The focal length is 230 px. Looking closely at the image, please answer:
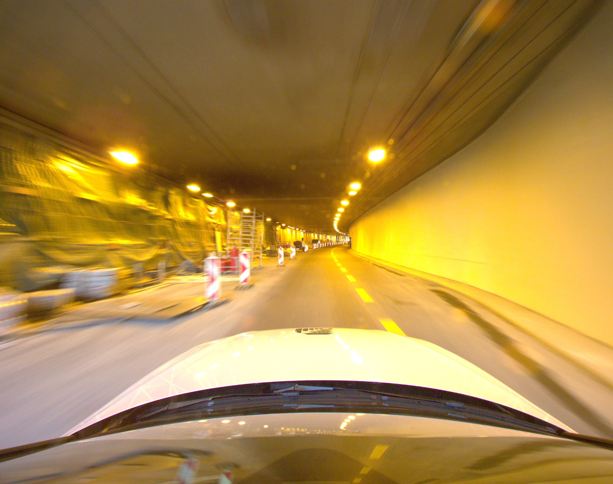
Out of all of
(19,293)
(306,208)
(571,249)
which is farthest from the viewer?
(306,208)

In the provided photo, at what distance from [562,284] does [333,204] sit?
15.1 metres

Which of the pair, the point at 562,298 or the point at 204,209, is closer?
the point at 562,298

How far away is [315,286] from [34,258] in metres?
7.25

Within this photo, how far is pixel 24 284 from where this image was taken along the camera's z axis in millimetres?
5224

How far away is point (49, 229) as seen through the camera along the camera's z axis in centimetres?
592

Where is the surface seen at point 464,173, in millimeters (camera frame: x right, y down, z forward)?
(4916, -2132, 7348)

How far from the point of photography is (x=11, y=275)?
503 cm

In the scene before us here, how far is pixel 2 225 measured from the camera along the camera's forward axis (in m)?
5.06

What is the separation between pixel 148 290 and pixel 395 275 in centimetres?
950

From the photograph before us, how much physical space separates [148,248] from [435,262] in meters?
11.7

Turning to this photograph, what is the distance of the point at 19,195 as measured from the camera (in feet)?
17.4

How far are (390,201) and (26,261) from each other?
15.5 metres

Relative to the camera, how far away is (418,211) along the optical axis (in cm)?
1081

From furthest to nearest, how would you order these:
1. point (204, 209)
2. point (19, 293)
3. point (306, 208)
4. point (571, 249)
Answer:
1. point (306, 208)
2. point (204, 209)
3. point (19, 293)
4. point (571, 249)

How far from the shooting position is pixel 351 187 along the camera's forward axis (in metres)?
11.7

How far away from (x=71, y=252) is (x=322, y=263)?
12.2m

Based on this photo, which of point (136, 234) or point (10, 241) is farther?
point (136, 234)

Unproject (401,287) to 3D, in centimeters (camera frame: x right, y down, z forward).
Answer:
(293, 151, 741)

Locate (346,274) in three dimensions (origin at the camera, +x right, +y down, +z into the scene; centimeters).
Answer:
(165, 154, 1060)

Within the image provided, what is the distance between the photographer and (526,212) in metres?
4.58

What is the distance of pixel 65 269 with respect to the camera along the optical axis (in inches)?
234

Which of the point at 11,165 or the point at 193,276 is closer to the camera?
the point at 11,165
